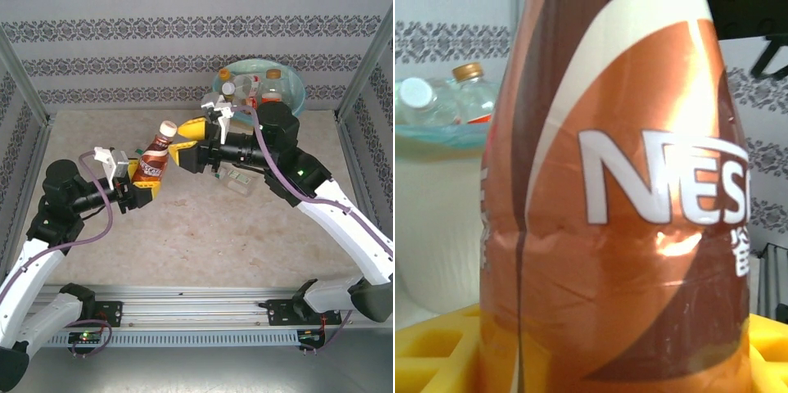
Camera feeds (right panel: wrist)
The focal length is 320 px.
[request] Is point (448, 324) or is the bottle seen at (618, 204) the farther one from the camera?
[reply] point (448, 324)
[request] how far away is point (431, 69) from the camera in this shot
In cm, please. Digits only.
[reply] 65.5
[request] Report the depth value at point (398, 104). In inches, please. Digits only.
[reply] 15.8
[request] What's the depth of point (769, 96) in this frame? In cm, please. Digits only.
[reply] 64.2
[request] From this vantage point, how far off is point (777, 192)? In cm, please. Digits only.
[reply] 71.0
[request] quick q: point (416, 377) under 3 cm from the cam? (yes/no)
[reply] No.
